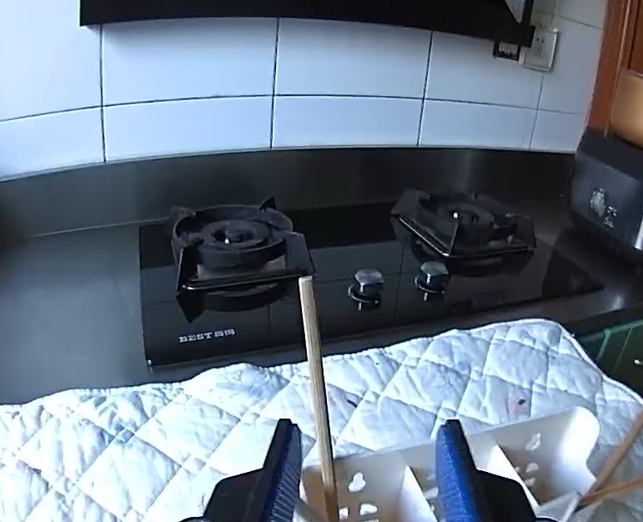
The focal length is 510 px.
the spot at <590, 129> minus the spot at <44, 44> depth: 18cm.
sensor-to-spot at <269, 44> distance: 93cm.
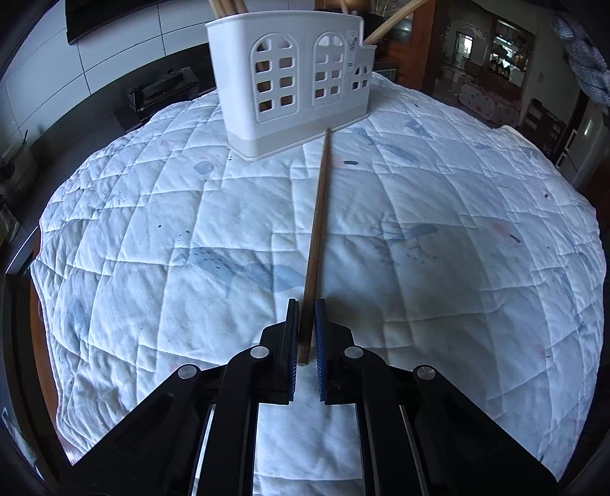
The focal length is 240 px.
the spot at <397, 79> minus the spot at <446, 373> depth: 78cm.
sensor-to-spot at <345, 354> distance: 8cm.
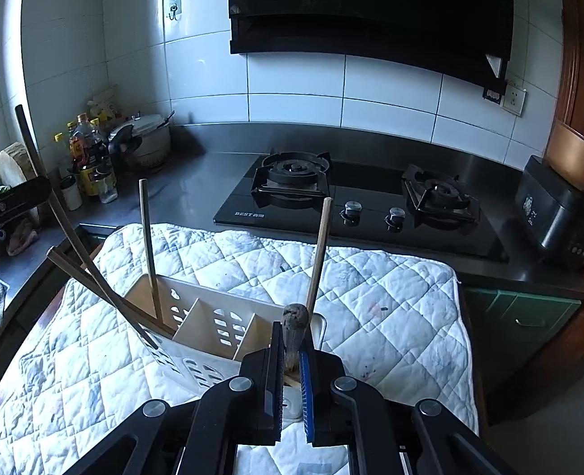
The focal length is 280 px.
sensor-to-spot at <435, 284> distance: 45cm.
